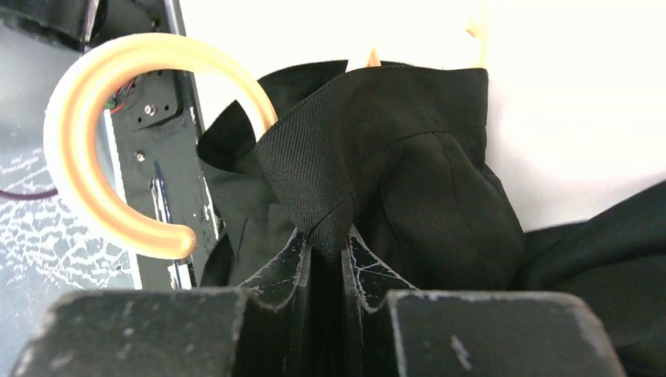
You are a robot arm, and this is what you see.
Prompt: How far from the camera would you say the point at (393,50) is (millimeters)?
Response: 286

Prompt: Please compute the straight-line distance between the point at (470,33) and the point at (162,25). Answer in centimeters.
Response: 31.6

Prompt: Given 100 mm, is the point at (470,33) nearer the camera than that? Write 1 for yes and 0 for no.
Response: 0

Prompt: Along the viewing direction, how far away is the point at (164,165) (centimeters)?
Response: 36.9

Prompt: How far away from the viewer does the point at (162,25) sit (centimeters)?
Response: 36.7

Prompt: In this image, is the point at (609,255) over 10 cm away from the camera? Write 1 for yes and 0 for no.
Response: 1

